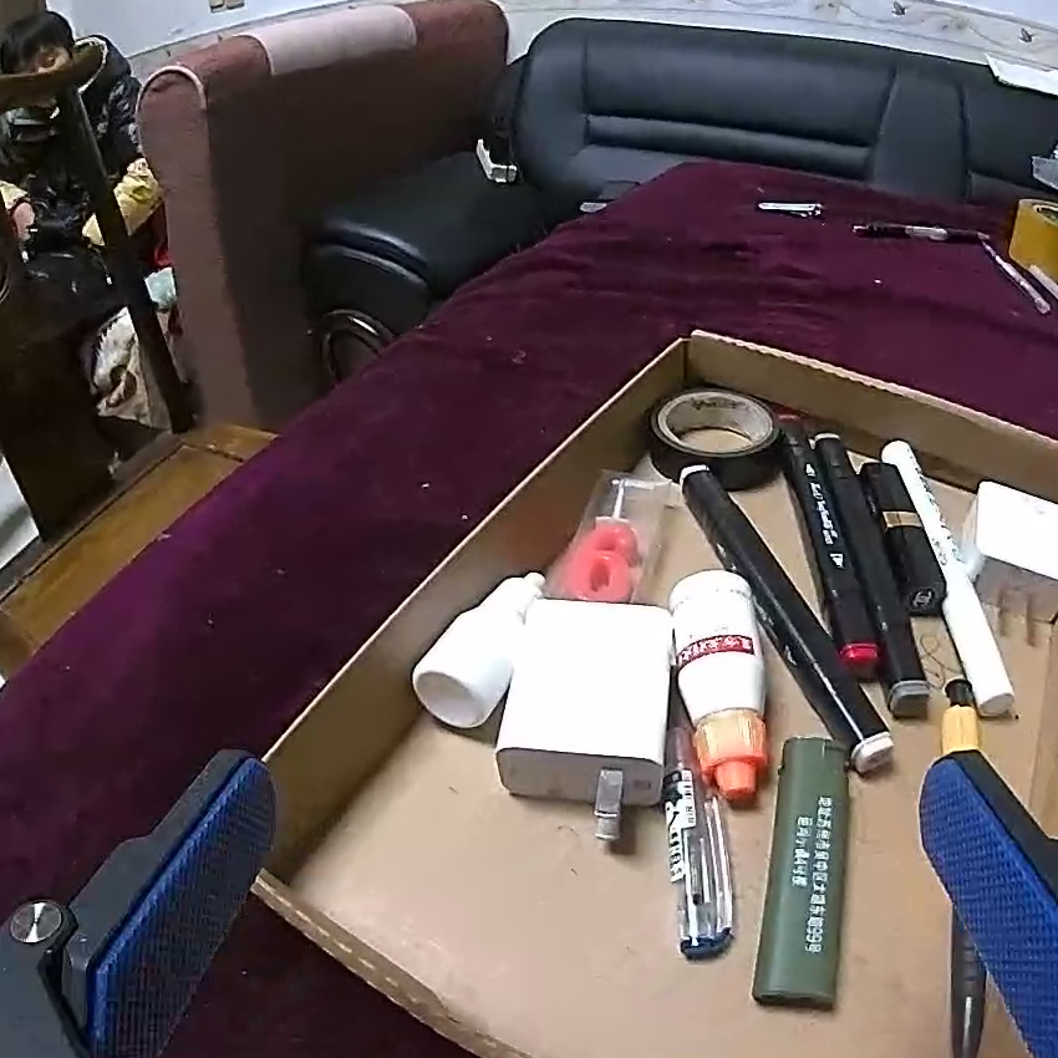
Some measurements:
(1) If the small white plug seen at (x=1023, y=549) and the white charger seen at (x=586, y=715) were packed in a box in reverse order from how the photo shows them, which side would the white charger seen at (x=586, y=715) be on, left or right?
Solution: Right
(2) Which way could the green lighter seen at (x=802, y=870) slide in the image and risk hitting the small white plug seen at (x=1023, y=549), right or left?
Solution: Right
(3) If the arm must grab whichever item is horizontally nearer the left edge of the image, which does it take, the white charger seen at (x=586, y=715) or the green lighter seen at (x=802, y=870)?
Solution: The white charger
(4) To tow the black tape roll seen at (x=711, y=438) toward the nearer side edge of the picture, do you pull it left?
Solution: No
